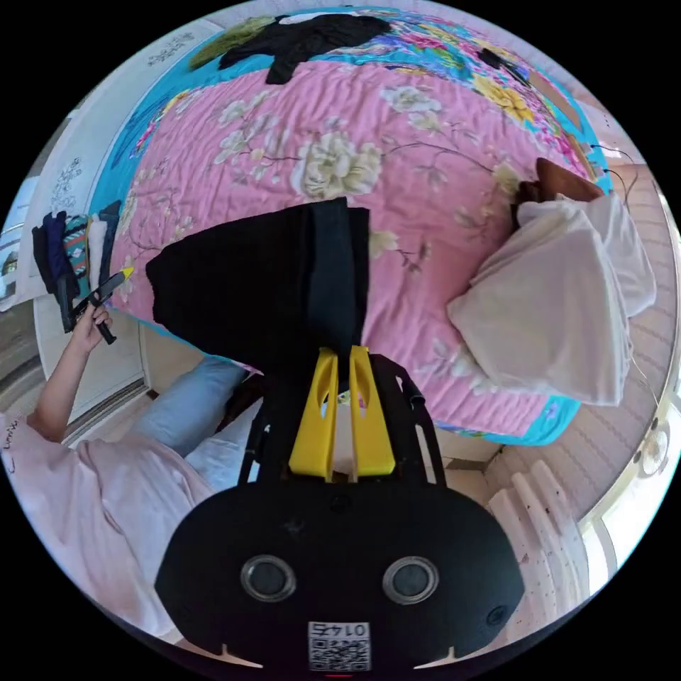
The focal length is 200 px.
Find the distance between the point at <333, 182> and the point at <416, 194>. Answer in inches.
6.5
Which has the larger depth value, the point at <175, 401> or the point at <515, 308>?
point at <175, 401>
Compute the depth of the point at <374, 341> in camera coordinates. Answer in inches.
15.8
